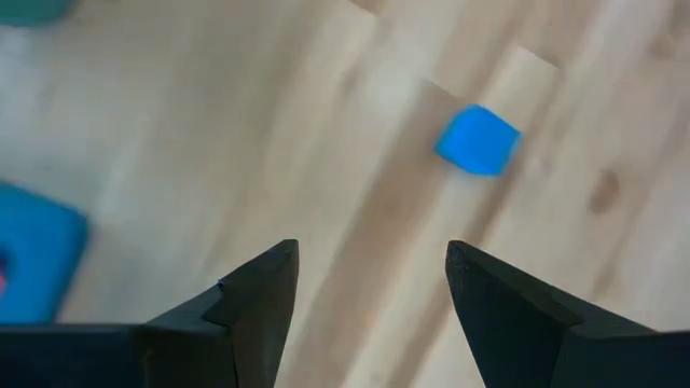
[request] To tow the blue bar block near [44, 230] farther from the small blue arch-shaped block near [478, 141], which way should the robot drag it, left or right?
[reply] left
[request] Scanning the picture left to right like English text, which would you reach first, the small blue arch-shaped block near [478, 141] or the blue bar block near [44, 230]?
[reply] the blue bar block
[request] A scanner reads this picture one horizontal line at a time, beginning with the bottom line. Which of the blue bar block near [44, 230] or the small blue arch-shaped block near [478, 141] does it reach first?
[reply] the blue bar block
